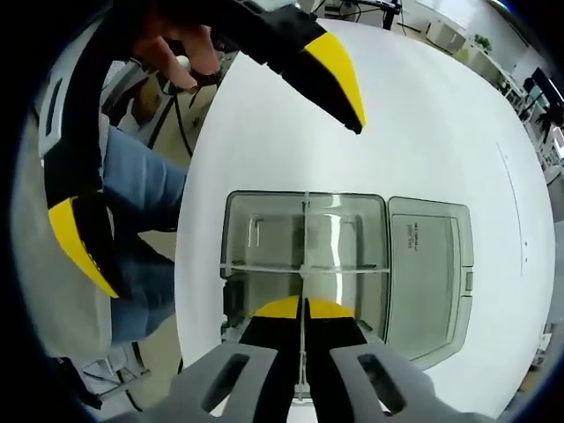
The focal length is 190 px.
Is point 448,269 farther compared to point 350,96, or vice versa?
point 448,269

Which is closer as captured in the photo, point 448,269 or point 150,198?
point 448,269

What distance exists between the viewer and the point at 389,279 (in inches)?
4.49

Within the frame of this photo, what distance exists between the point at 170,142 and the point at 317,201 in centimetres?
145.9

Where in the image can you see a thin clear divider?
(304, 238)

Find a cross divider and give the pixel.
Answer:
(264, 269)

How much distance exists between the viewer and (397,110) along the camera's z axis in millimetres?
209

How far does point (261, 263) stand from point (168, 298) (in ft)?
0.948

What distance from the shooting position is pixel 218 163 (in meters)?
0.191

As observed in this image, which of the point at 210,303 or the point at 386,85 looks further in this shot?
the point at 386,85

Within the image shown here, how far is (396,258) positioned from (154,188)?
1.242 feet

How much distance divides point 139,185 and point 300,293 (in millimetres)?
302

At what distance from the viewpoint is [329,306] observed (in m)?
0.094

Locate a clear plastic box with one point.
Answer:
(256, 231)

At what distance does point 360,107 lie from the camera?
70 mm

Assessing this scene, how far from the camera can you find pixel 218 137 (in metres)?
0.201

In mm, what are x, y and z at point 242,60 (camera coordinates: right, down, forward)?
(-102, -294, 251)

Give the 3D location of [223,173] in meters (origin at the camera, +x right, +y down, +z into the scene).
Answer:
(-0.080, -0.045, 0.188)

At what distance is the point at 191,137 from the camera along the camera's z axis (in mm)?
1101

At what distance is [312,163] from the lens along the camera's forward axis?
187mm
